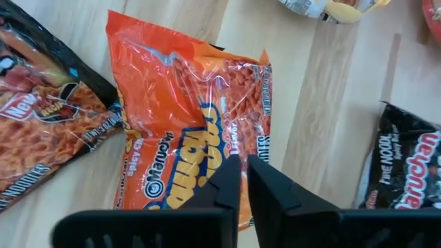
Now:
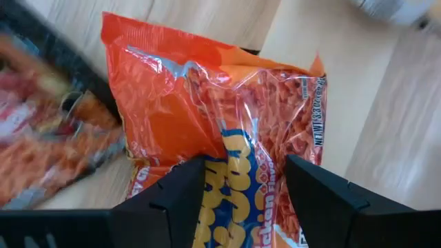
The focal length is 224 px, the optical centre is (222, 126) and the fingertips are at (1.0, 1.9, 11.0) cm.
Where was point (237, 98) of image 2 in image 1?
[210, 82]
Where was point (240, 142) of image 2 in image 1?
[213, 113]
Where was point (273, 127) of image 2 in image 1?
[236, 102]
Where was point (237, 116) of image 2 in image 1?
[210, 94]
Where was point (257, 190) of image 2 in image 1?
[224, 146]
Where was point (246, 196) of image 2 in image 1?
[218, 150]
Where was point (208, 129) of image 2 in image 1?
[189, 105]
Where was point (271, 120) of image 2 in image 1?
[234, 98]
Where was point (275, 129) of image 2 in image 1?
[237, 104]
